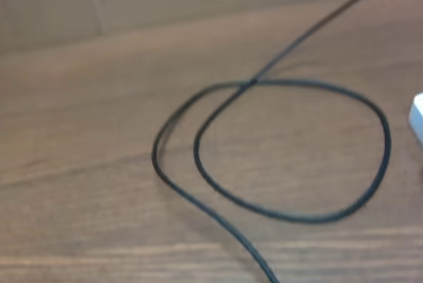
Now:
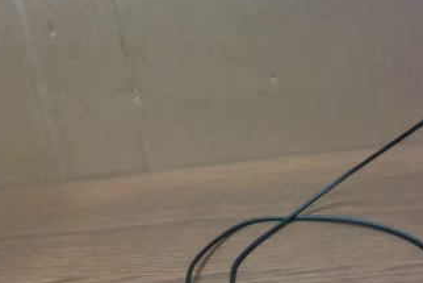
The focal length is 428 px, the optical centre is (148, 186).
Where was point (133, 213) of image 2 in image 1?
[92, 86]
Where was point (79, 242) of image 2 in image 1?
[41, 122]
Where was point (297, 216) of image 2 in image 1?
[257, 80]
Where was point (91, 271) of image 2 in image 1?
[58, 152]
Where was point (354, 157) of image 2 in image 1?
[315, 9]
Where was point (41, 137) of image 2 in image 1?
out of view
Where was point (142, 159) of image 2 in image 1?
[95, 23]
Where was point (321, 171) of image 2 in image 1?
[281, 28]
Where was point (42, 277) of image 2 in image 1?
[10, 161]
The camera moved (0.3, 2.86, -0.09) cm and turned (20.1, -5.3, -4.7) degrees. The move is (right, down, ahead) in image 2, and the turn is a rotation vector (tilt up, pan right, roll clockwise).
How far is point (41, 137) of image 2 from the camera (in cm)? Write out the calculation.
In image 1: out of view, so can't triangulate
Depth by eye ≈ 68.5 cm
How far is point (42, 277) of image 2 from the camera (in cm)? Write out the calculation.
In image 1: (10, 161)
Lens distortion: small
Corrected for the turn = (10, 161) rotated by (-20.1, 5.3, 4.7) degrees = (45, 303)
Parallax in y = 303 − 277 = 26 px
Pixels from centre = 303 − 186 = 117 px
Depth = (focal length × move down − pixels from centre × move ahead) ÷ parallax = (428 × 2.86 − 117 × (-0.09)) ÷ 26 = (1224.08 − (-10.53)) ÷ 26 = 1234.61 ÷ 26 = 47.5 cm
